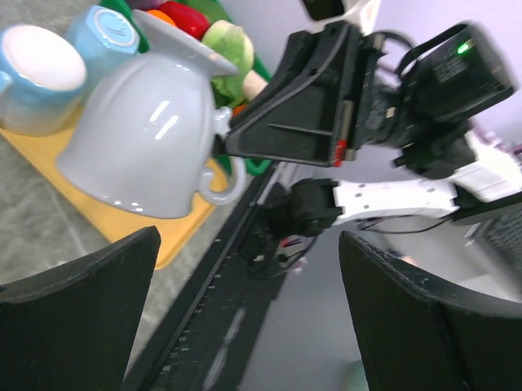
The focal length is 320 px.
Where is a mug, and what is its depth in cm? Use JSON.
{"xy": [42, 69], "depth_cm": 30.8}
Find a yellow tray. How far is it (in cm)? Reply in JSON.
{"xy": [115, 223], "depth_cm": 40.1}
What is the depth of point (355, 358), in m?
0.655
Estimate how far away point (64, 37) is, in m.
0.359
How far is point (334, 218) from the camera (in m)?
0.494
